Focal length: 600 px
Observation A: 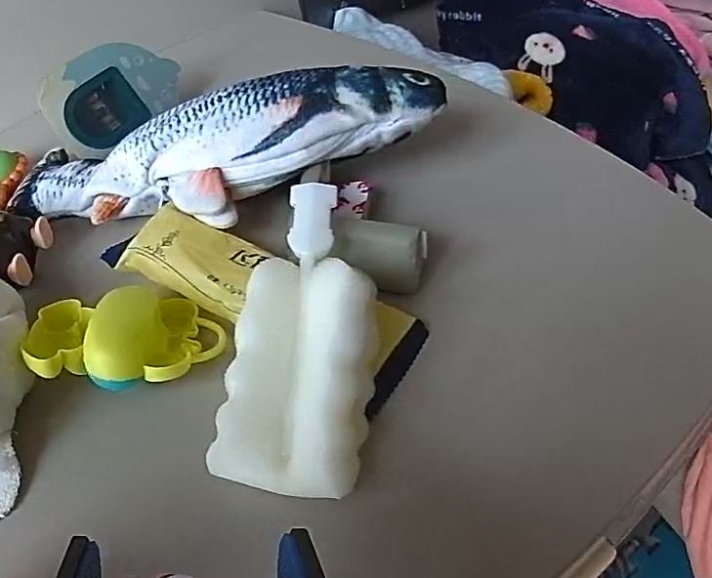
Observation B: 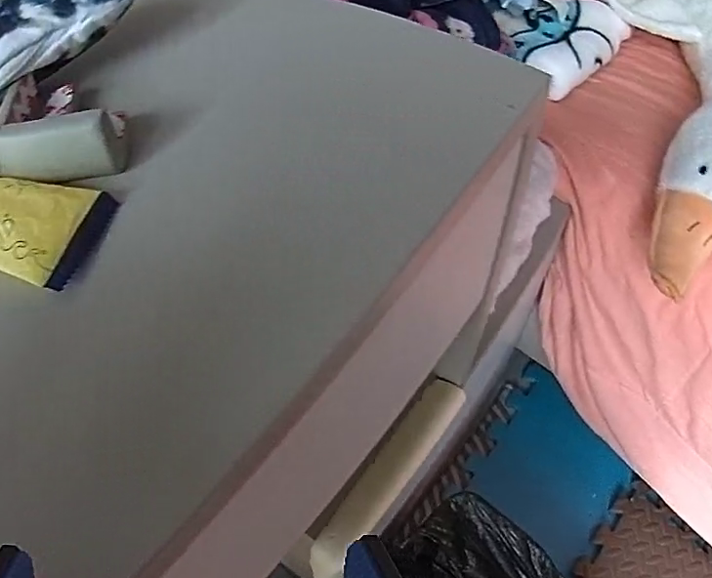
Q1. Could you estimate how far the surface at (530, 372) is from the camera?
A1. 102.2 centimetres

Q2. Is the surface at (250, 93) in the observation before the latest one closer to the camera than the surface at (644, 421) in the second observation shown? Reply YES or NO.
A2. YES

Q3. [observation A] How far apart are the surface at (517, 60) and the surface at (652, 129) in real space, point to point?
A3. 14.3 centimetres

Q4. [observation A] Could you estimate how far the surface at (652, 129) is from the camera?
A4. 46.3 centimetres

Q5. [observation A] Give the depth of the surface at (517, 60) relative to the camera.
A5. 53.3 centimetres

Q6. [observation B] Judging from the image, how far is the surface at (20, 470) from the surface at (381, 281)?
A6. 13.6 centimetres

